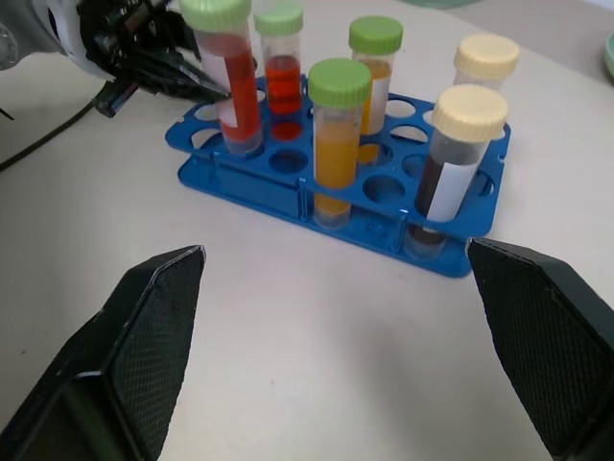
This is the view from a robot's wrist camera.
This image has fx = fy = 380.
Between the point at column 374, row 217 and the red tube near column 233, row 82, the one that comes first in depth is the red tube near column 233, row 82.
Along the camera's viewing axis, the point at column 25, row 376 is 221 mm out.
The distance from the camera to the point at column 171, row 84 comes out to 238 mm.
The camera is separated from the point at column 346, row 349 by 223 mm.
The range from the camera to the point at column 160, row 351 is 70 mm.
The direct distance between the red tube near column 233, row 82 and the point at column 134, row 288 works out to 196 mm.
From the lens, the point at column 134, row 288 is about 70 mm away.
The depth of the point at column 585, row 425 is 60 mm.
